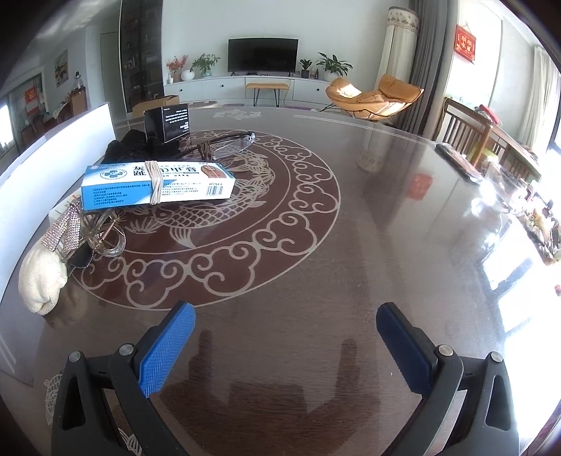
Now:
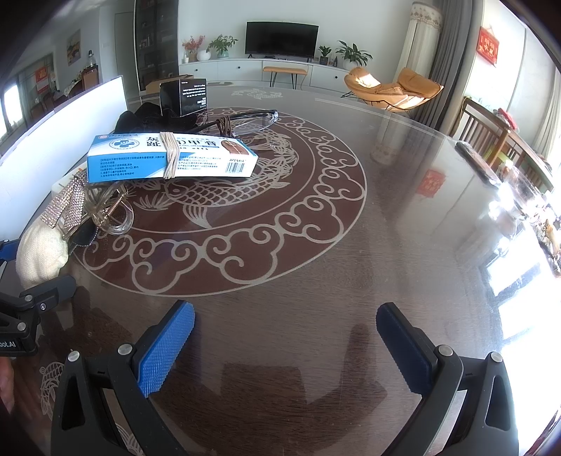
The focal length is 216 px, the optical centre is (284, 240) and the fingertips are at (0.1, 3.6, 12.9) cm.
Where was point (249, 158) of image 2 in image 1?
[227, 181]
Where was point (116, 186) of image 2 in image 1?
[109, 212]
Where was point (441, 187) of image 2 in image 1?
[429, 189]
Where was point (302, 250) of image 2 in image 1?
[277, 263]
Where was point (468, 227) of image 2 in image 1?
[460, 225]
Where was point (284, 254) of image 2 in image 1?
[260, 267]
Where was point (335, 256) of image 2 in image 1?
[308, 266]
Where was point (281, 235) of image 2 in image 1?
[258, 250]
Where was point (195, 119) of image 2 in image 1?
[178, 145]
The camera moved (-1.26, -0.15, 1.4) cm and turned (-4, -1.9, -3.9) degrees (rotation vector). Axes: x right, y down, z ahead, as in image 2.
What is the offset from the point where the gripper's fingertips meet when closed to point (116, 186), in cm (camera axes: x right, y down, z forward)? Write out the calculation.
Same point in image 1: (109, 212)
Lens distortion: too large to triangulate
Estimated depth ≈ 11.6 cm
Right of the camera ≈ -11.9 cm
Down from the camera ≈ -3.9 cm
From the fingertips = (right, down, depth) - fingertips = (-11.9, -3.9, 11.6) - (0.1, 3.6, 12.9) = (-12.0, -7.5, -1.3) cm
If I closed now, would that point be between the fingertips? no
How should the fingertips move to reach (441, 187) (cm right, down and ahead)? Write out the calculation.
Same point in image 1: (429, 189)
Lens distortion: too large to triangulate
Estimated depth ≈ 23.0 cm
Right of the camera ≈ 21.4 cm
Down from the camera ≈ -7.2 cm
From the fingertips = (right, down, depth) - fingertips = (21.4, -7.2, 23.0) - (0.1, 3.6, 12.9) = (21.3, -10.8, 10.1) cm
If I closed now, would that point be between the fingertips? no
